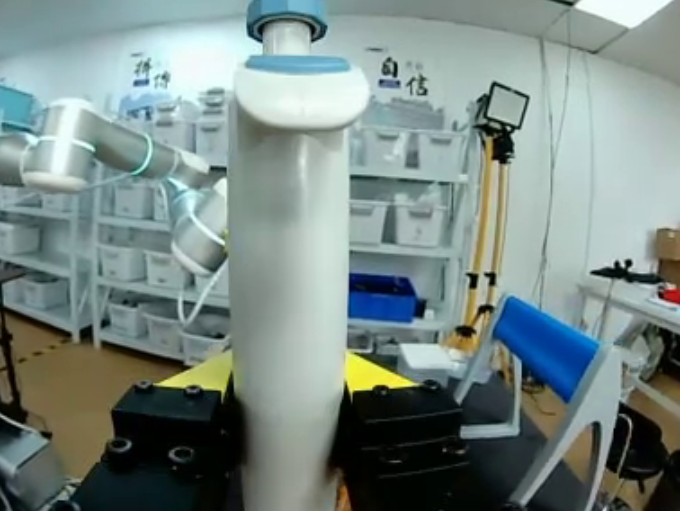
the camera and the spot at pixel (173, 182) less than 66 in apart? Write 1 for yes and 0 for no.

1

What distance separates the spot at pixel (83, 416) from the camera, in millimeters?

1473 mm

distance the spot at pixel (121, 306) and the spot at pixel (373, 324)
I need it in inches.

65.9 in

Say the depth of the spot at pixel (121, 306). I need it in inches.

89.5 in

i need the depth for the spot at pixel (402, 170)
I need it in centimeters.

204.2 cm

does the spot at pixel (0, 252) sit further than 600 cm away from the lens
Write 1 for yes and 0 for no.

0

